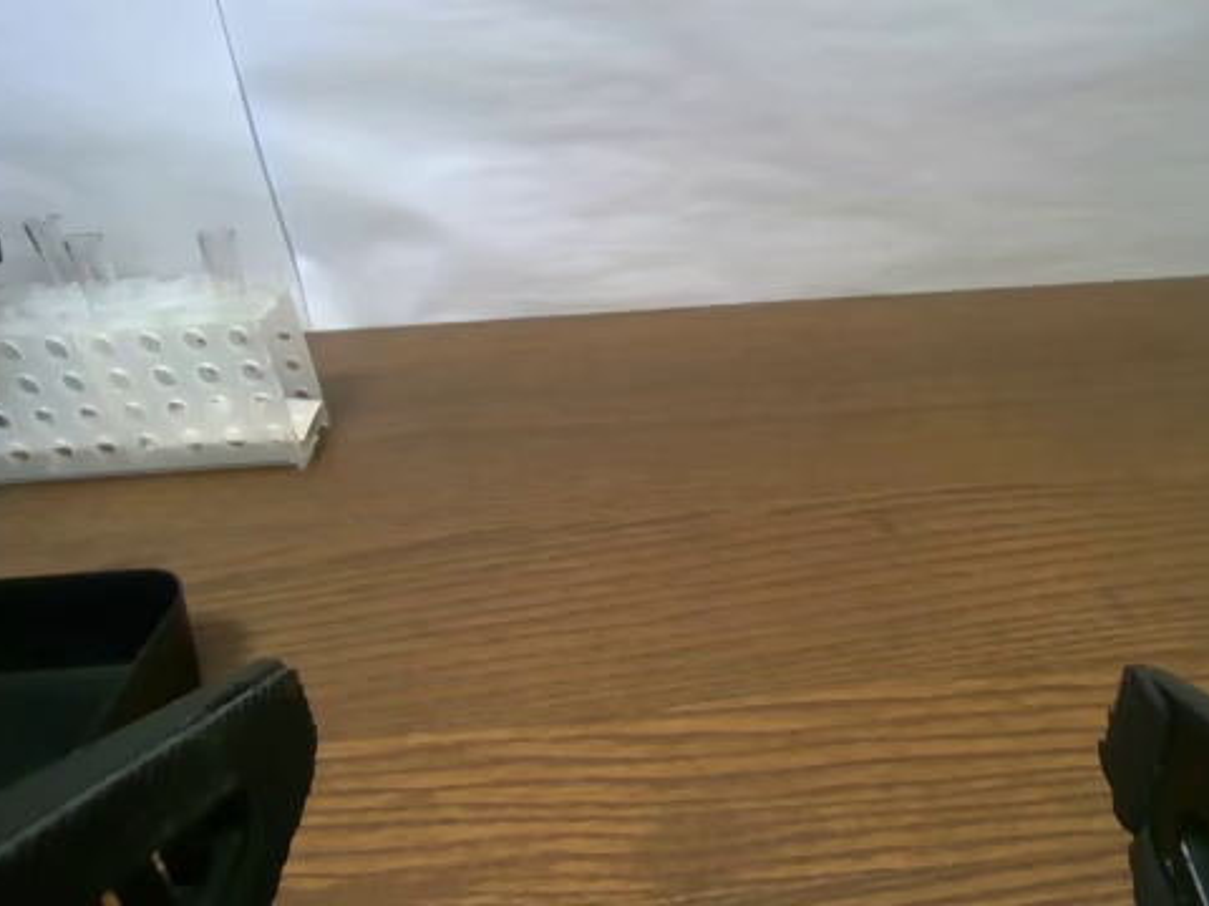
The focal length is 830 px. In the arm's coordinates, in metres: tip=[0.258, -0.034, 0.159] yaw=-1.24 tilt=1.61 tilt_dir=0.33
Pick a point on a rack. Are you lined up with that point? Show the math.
Rack: at (122, 381)
Spot straight below the gripper: below the image
Offset right in the image ≈ -0.325 m
Offset up in the image ≈ 0.290 m
Image right, in the arm's axes = (cos(yaw), sin(yaw)) = (cos(-1.24), sin(-1.24)) = (0.325, -0.946)
Image up, in the arm's axes = (-sin(yaw), cos(yaw)) = (0.946, 0.325)
Move = offset right × image right + offset up × image up = -0.325 × (0.325, -0.946) + 0.290 × (0.946, 0.325) = (0.169, 0.402) m
Target = tip + move = (0.258, -0.034) + (0.169, 0.402) = (0.427, 0.368) m
Length of the move = √(0.169² + 0.402²) = 0.436 m
Lined up (within 0.02 m)? 0.436 ≥ 0.02, so no
